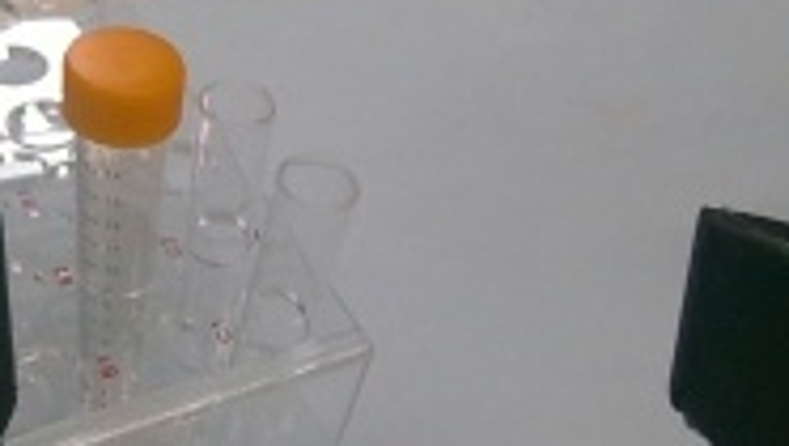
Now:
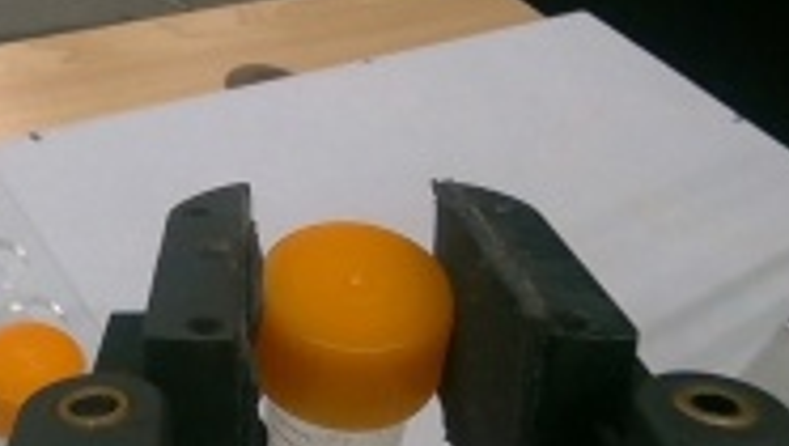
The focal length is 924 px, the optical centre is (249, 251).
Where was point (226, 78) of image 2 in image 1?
out of view
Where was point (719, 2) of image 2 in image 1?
out of view
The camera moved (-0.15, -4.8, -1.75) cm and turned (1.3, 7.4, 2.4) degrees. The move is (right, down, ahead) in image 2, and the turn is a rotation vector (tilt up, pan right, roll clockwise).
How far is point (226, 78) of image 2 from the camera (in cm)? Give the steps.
In image 1: out of view, so can't triangulate
Depth by eye ≈ 51.4 cm
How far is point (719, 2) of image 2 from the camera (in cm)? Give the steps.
In image 1: out of view, so can't triangulate
Depth by eye ≈ 107.7 cm
